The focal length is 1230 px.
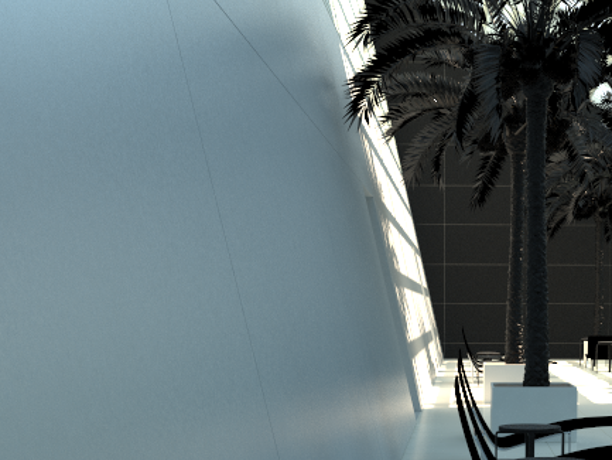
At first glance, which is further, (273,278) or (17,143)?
(273,278)

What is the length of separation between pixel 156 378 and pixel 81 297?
60 cm

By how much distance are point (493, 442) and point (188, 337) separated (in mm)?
7453

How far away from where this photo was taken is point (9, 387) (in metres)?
2.69

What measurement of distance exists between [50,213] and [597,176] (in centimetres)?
2506

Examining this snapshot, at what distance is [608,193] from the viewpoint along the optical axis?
125 ft

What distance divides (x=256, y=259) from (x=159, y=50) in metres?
1.44

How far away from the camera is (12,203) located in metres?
3.04

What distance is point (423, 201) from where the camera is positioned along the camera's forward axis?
39.6 meters

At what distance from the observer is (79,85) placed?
3937 millimetres

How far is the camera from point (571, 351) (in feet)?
127

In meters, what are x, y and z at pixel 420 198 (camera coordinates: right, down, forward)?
(3.60, -0.98, 39.64)

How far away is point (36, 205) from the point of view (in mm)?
3209

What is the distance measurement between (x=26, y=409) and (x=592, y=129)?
16.8m

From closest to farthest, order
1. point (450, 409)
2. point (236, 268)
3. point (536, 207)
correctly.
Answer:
point (236, 268)
point (536, 207)
point (450, 409)

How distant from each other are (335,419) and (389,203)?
54.3 feet

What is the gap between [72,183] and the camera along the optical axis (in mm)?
3576

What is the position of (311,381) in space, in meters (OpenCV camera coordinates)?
(0.02, 0.88, 7.31)

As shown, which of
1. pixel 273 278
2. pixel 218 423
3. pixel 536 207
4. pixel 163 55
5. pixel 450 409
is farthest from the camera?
pixel 450 409

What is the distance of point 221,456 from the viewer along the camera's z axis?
176 inches

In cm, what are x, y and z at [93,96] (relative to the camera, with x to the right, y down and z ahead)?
(-64, -39, 406)

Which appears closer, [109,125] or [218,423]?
[109,125]

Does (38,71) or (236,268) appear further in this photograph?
(236,268)
